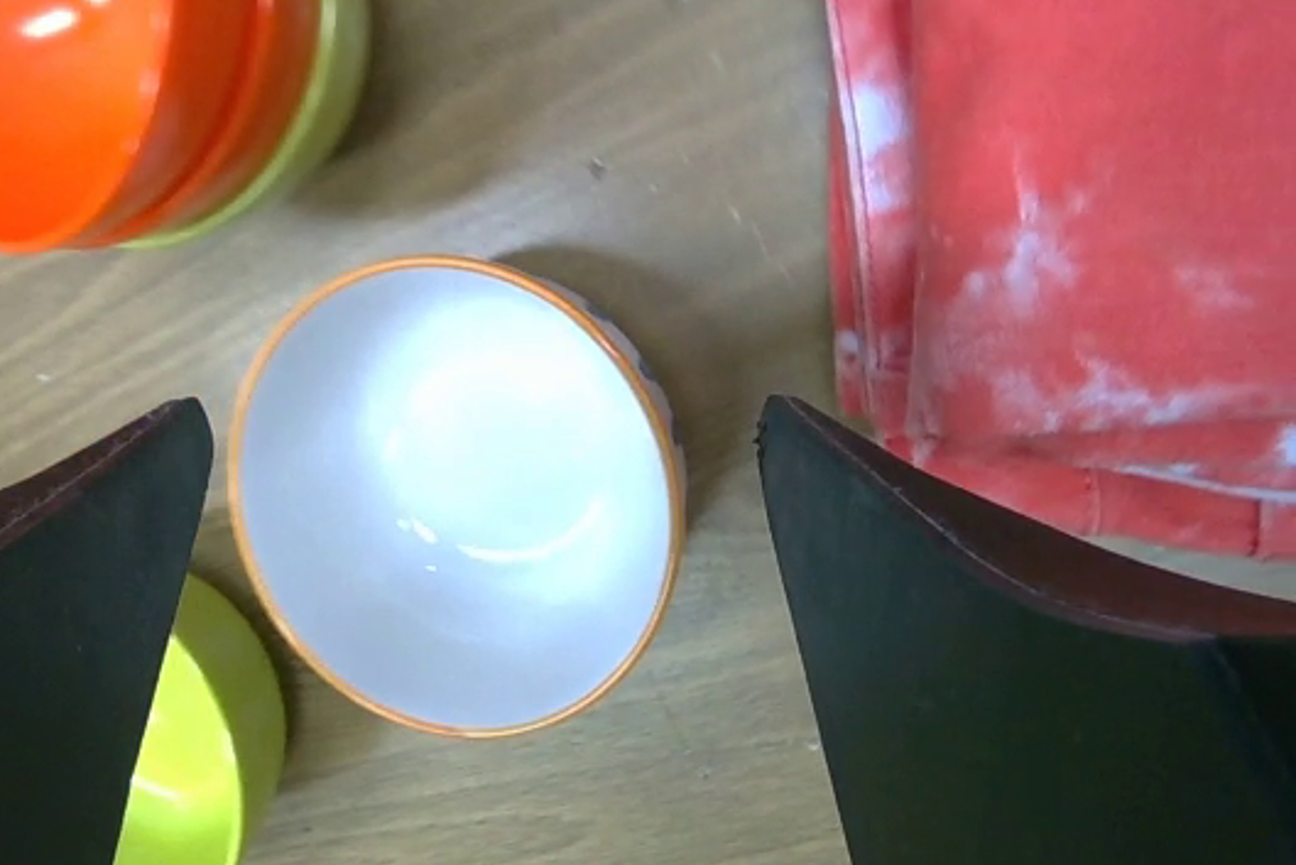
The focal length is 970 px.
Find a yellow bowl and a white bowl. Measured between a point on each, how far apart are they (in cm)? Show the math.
Yellow bowl: pixel (231, 763), depth ≈ 24.5 cm
White bowl: pixel (454, 457), depth ≈ 26.5 cm
Gap in the image plane ≈ 9.4 cm
Depth gap = 26.5 − 24.5 = 2.0 cm
Total distance = √(gap in the image plane² + depth gap²) = √(9.4² + 2.0²) = 9.6 cm
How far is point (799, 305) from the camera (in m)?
0.242
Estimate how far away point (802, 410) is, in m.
0.135
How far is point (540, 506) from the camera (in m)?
0.259
